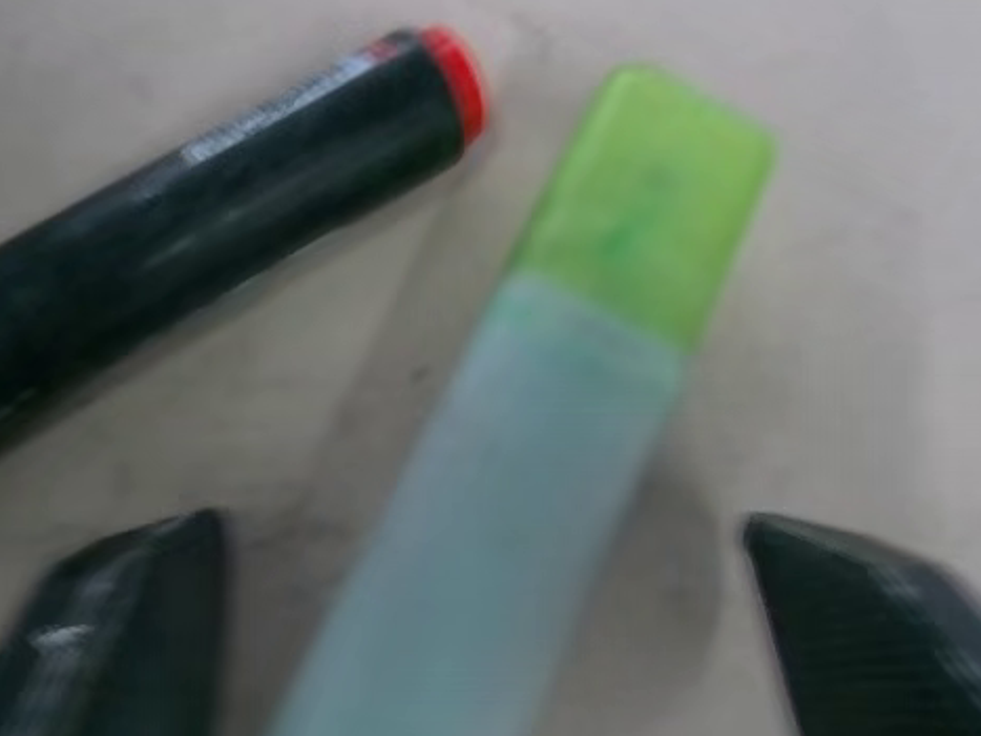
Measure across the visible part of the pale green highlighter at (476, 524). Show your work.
True span ≈ 2.5 cm
Edges: (398, 485), (592, 582)
Apparent span = √((592 − 398)² + (582 − 485)²) = 217 px
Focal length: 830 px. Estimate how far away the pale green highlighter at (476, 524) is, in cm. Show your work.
Distance = focal length × true span / apparent span = 830 × 2.5 / 217 = 9.6 cm
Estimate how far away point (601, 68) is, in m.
0.119
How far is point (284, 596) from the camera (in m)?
0.098
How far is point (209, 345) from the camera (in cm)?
10.4
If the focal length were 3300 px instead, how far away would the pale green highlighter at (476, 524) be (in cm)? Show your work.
Distance = focal length × true span / apparent span = 3300 × 2.5 / 217 = 38.0 cm
